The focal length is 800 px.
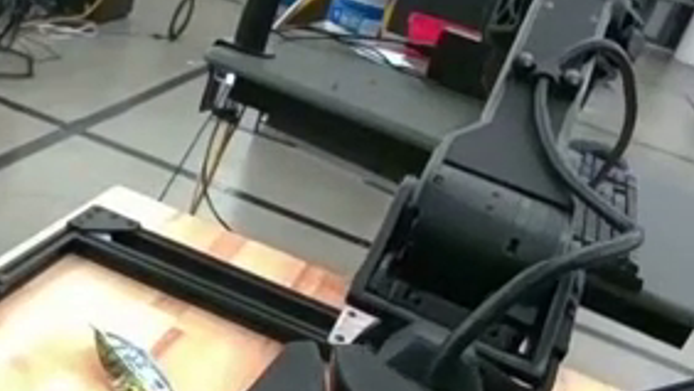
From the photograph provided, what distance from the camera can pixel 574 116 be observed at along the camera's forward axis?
410 millimetres

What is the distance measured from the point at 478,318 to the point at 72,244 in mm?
601

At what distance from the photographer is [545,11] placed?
0.432m

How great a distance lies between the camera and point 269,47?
119.8 cm

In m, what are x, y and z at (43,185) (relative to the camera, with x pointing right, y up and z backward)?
(-1.050, 0.035, -2.653)

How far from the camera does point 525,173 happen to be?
351mm

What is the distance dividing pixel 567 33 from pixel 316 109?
669 millimetres

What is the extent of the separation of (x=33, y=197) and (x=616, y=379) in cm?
201.2

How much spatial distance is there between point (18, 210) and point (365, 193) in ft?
5.246

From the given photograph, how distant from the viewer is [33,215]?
2.466 metres

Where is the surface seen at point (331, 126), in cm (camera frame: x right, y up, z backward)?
(-2.5, 9.1, -107.6)

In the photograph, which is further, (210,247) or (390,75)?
(390,75)

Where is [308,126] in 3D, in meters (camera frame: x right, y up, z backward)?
(-0.055, 0.092, -1.089)

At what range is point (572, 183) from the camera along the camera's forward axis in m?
0.350

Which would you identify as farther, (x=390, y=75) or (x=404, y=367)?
(x=390, y=75)

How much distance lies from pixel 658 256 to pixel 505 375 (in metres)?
0.875

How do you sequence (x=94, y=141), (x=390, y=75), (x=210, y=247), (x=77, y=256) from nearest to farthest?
(x=77, y=256), (x=210, y=247), (x=390, y=75), (x=94, y=141)

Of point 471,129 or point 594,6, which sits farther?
point 594,6

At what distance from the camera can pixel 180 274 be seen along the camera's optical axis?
2.625 feet

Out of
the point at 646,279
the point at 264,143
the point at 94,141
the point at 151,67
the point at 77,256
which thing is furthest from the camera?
the point at 151,67

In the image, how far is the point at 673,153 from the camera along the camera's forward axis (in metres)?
5.160

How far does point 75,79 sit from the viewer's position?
11.942 ft

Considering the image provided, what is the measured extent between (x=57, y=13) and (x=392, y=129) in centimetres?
372.5
